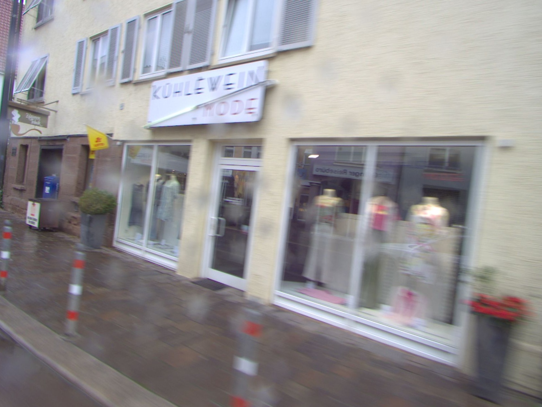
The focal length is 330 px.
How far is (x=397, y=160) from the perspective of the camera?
16.1ft

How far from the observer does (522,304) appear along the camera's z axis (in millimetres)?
2897

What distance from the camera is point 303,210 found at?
14.9m

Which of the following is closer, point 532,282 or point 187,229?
point 532,282

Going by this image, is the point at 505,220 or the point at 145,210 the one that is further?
the point at 145,210

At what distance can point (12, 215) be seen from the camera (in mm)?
11567

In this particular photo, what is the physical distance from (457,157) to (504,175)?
56.8 inches

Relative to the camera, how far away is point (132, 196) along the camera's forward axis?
26.7 ft

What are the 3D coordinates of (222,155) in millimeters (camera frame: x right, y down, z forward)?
(-883, -826, 6076)

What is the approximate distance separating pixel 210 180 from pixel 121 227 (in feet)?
10.5

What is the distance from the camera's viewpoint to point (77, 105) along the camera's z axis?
9.42 meters

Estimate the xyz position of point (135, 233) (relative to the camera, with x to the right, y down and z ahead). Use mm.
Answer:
(-3325, 721, 8268)

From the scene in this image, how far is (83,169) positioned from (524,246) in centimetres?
974

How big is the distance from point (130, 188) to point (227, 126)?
3.65m

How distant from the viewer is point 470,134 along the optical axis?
3.50 m

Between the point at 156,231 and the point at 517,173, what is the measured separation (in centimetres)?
703

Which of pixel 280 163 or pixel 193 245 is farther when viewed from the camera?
pixel 193 245

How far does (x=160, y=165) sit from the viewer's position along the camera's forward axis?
8703 millimetres

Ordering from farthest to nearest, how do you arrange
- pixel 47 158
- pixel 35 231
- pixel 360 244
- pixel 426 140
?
pixel 47 158 → pixel 35 231 → pixel 360 244 → pixel 426 140

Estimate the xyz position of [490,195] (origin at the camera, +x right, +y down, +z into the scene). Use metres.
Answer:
(2.23, -0.08, 3.35)

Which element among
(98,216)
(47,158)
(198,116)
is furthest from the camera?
(47,158)

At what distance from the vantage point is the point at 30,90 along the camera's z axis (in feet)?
39.2

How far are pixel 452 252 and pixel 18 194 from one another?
44.3 feet
